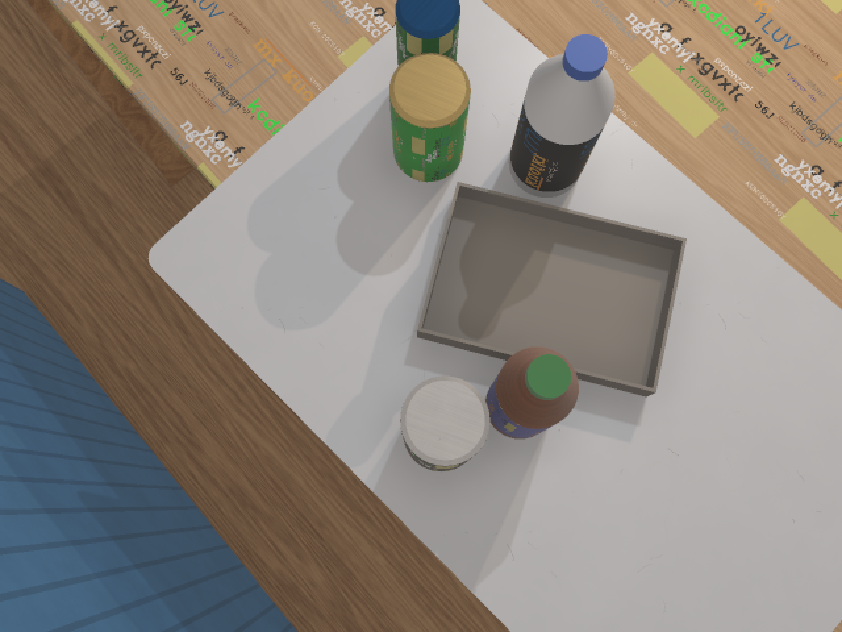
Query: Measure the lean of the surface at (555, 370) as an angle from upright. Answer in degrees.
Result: 90°
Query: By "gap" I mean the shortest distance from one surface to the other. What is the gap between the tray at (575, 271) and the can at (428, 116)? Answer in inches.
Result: 0.7 inches
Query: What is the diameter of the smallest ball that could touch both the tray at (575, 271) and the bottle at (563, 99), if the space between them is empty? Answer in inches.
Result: 0.7 inches
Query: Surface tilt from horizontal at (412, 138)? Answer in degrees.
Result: 90°
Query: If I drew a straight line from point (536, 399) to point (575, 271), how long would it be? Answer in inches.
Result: 8.2 inches
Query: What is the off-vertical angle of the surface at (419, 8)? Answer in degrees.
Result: 90°
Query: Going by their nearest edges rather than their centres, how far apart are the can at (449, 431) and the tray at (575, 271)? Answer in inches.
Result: 1.7 inches
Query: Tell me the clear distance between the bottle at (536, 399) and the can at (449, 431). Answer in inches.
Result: 0.4 inches
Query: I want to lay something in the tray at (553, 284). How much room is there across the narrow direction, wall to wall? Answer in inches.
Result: 5.3 inches
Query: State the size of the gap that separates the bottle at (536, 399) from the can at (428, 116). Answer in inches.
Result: 7.5 inches
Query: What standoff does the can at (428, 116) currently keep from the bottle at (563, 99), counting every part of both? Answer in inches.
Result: 1.7 inches
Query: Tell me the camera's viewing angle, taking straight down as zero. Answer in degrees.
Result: 13°
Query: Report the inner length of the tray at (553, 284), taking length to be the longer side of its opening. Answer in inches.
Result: 8.0 inches
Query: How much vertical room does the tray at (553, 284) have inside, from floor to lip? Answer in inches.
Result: 1.1 inches
